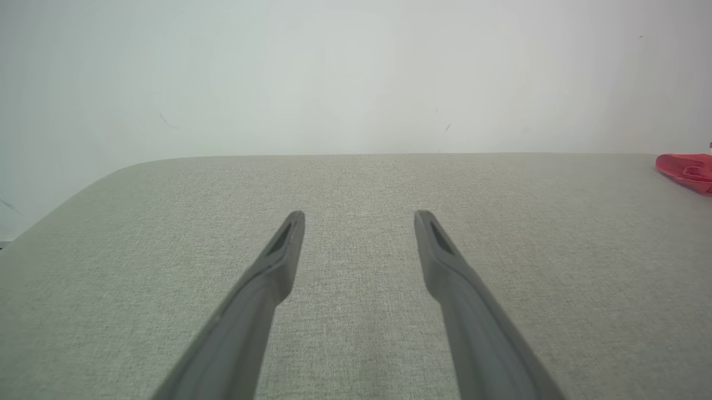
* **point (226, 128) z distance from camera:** 547 millimetres
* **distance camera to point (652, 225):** 266 millimetres
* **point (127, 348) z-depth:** 166 millimetres
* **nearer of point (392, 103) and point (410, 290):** point (410, 290)
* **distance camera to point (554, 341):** 175 millimetres
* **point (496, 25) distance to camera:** 497 millimetres
